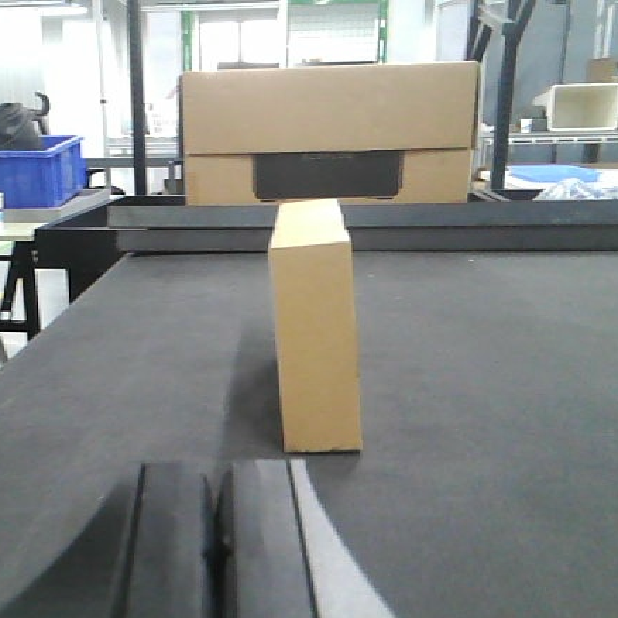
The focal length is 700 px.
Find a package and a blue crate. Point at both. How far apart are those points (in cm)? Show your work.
Package: pixel (311, 260), depth ≈ 44.9 cm
Blue crate: pixel (47, 177), depth ≈ 177.5 cm
Offset across the image ≈ 56.6 cm
Depth offset = 177.5 - 44.9 = 132.6 cm
Total distance = sqrt(offset across the image^2 + depth offset^2) = sqrt(56.6^2 + 132.6^2) = 144.2 cm
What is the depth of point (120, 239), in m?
1.160
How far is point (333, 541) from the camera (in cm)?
9.2
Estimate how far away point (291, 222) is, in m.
0.545
